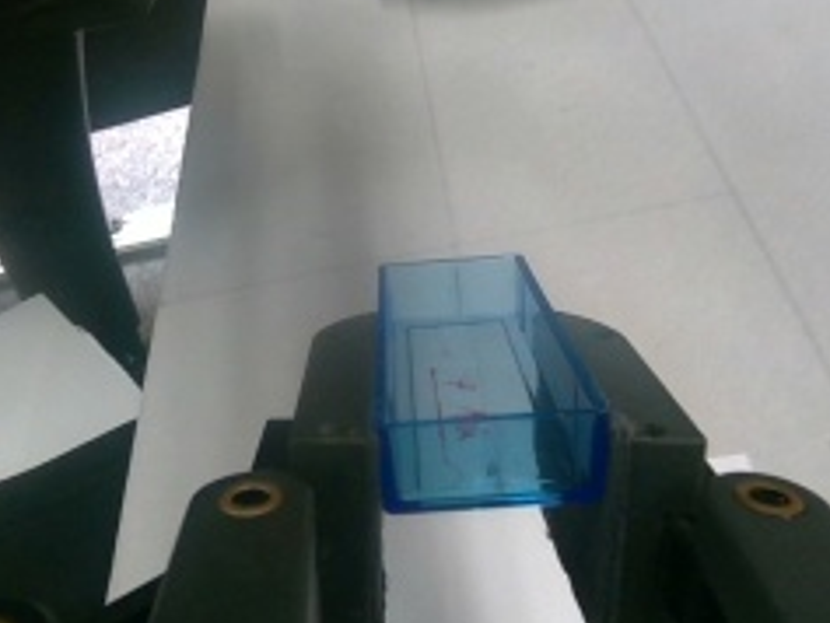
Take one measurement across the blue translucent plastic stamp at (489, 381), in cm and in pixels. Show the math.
Physical span ≈ 2.4 cm
Opposite edges: (374, 388), (591, 375)
Span in pixels = √((591 − 374)² + (388 − 375)²) = 217 px
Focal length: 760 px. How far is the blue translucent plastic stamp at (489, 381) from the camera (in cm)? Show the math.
Distance = focal length × physical span / span in pixels = 760 × 2.4 / 217 = 8.4 cm
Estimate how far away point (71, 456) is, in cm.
26.0
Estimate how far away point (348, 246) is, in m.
0.266
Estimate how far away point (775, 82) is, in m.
0.274
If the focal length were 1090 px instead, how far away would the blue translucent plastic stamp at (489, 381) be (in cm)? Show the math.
Distance = focal length × physical span / span in pixels = 1090 × 2.4 / 217 = 12.1 cm
